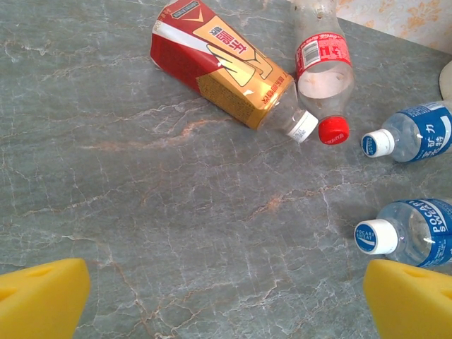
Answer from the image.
remaining stroke from the gripper tips to the white cap at 376,236 ... 12.2 cm
sideways move to the white cap at 376,236 ... Right: 13.0 cm
